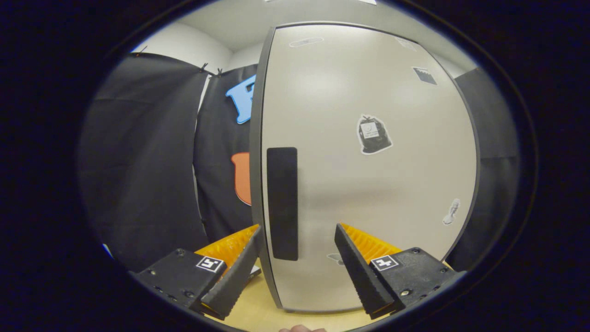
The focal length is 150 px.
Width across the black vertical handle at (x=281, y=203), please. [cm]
around 3.3 cm
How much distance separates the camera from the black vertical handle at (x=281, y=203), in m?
around 0.154 m
